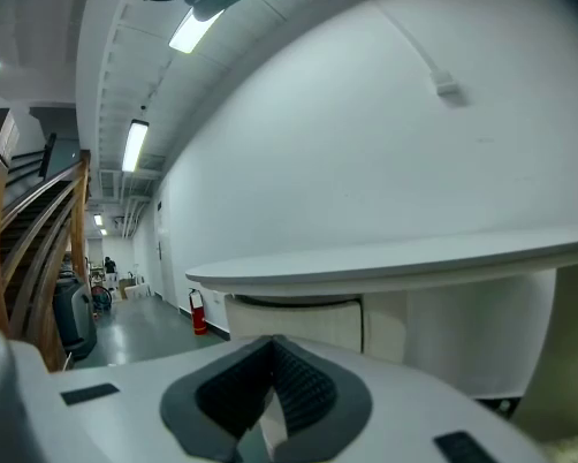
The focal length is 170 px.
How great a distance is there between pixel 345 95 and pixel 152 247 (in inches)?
158.71

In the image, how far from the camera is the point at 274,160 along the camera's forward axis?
0.97 meters

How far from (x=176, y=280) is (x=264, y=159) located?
2069 mm

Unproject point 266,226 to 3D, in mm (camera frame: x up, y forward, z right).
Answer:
(31, 1007, -131)

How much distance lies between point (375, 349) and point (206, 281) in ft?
0.91

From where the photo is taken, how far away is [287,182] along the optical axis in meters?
0.92

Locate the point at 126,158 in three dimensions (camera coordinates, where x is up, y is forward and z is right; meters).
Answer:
(1.061, 1.726, -2.186)

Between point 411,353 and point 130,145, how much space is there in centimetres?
307.0

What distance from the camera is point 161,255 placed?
2.55m

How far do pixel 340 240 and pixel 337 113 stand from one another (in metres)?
0.59

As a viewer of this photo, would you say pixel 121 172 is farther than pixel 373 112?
Yes

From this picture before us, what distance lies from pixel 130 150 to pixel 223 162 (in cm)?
159.3

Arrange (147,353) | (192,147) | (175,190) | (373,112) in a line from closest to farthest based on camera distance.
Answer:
(373,112), (147,353), (192,147), (175,190)

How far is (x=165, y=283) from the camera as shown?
2.49m

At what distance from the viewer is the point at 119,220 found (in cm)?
382.0

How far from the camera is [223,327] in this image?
1321mm

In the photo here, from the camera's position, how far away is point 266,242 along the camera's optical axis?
1.01 meters

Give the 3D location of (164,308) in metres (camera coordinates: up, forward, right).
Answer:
(-1.296, 2.381, -2.149)

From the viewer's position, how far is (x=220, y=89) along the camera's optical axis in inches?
55.98

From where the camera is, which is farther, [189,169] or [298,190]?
[189,169]

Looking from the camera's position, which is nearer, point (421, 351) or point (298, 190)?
point (421, 351)

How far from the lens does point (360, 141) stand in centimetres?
68.2

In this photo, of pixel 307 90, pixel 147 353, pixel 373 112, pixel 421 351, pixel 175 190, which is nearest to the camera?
pixel 421 351
